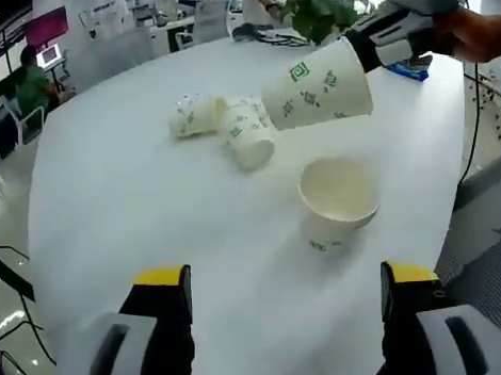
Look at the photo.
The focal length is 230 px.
### Which is the more distant of the paper cup located at <324, 87> and the potted plant?
potted plant

